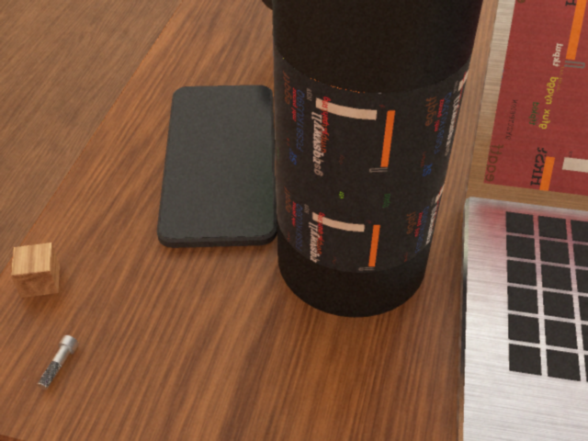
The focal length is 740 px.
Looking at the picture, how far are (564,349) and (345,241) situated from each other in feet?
0.422

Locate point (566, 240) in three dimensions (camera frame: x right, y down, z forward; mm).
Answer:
(159, 12, 435)

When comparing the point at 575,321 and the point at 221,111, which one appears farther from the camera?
the point at 221,111

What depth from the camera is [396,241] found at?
0.369 m

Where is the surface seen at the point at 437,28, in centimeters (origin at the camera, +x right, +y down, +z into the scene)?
(5.4, -7.2, 28.1)

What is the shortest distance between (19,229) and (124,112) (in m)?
0.922

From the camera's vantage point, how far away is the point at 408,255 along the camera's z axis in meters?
0.384

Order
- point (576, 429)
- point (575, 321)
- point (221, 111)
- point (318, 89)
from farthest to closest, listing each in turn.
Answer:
point (221, 111) → point (575, 321) → point (576, 429) → point (318, 89)

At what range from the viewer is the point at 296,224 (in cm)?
37.8

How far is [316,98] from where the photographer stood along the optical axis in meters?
0.309

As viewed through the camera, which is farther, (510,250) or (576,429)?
(510,250)

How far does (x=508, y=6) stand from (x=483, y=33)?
18.1cm

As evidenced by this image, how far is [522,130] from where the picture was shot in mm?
441

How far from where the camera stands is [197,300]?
41.9cm

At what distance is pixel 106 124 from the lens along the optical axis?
522mm

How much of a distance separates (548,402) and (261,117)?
0.265 metres

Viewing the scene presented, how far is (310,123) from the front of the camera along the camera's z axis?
32.2 centimetres

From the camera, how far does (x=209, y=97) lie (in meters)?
0.529

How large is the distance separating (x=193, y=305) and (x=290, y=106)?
145 mm

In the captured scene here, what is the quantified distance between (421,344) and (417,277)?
3.7 cm

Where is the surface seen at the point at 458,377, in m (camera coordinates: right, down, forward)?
(0.084, 0.080, 0.380)

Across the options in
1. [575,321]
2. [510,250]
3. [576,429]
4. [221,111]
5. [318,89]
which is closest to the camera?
[318,89]

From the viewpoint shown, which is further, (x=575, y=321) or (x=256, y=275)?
(x=256, y=275)
